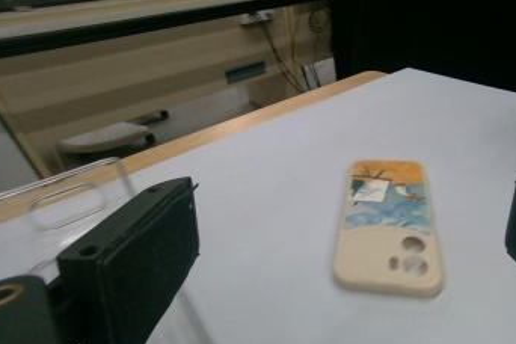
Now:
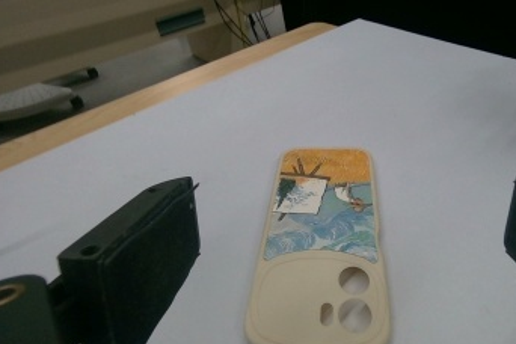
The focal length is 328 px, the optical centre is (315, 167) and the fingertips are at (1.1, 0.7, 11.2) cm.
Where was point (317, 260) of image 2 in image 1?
[384, 231]
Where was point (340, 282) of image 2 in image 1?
[403, 246]
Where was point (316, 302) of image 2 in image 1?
[385, 256]
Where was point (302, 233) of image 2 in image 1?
[372, 214]
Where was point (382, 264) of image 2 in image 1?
[435, 236]
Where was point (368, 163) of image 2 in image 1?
[421, 171]
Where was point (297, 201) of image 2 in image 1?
[367, 194]
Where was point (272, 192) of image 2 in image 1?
[346, 188]
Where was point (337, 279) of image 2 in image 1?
[400, 243]
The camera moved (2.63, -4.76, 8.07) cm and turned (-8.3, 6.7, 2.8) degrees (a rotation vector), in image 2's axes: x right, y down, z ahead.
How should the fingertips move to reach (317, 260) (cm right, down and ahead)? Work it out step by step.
Same point in image 1: (384, 231)
Lens distortion: small
With the camera's turn undone = (384, 231) rotated by (8.3, -6.7, -2.8) degrees = (346, 180)
Shift in y = 180 − 260 = -80 px
Pixels from centre = 180 − 167 = 13 px
Depth = (focal length × move down − pixels from centre × move ahead) ÷ shift = (328 × (-4.76) − 13 × 8.07) ÷ (-80) = (-1561.28 − 104.91) ÷ (-80) = -1666.19 ÷ (-80) = 20.8 cm
Right of the camera = (x − centre x) × depth ÷ focal length = (317 − 315) × 20.8 ÷ 328 = 0.1 cm
Down from the camera = (y − centre y) × depth ÷ focal length = (260 − 167) × 20.8 ÷ 328 = 5.9 cm
Offset = (right, down, depth) − fingertips = (0.1, 5.9, 20.8) − (1.1, 0.7, 11.2) = (-1.0, 5.2, 9.6) cm
Would the fingertips close on that exact spot? no
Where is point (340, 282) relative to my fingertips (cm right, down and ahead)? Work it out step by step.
Same point in image 1: (403, 246)
Lens distortion: small
With the camera's turn undone = (403, 246) rotated by (8.3, -6.7, -2.8) degrees = (364, 193)
Shift in y = 193 − 282 = -89 px
Pixels from centre = 193 − 167 = 26 px
Depth = (focal length × move down − pixels from centre × move ahead) ÷ shift = (328 × (-4.76) − 26 × 8.07) ÷ (-89) = (-1561.28 − 209.82) ÷ (-89) = -1771.1 ÷ (-89) = 19.9 cm
Right of the camera = (x − centre x) × depth ÷ focal length = (340 − 315) × 19.9 ÷ 328 = 1.5 cm
Down from the camera = (y − centre y) × depth ÷ focal length = (282 − 167) × 19.9 ÷ 328 = 7.0 cm
Offset = (right, down, depth) − fingertips = (1.5, 7.0, 19.9) − (1.1, 0.7, 11.2) = (0.4, 6.3, 8.7) cm
Would the fingertips close on that exact spot? no
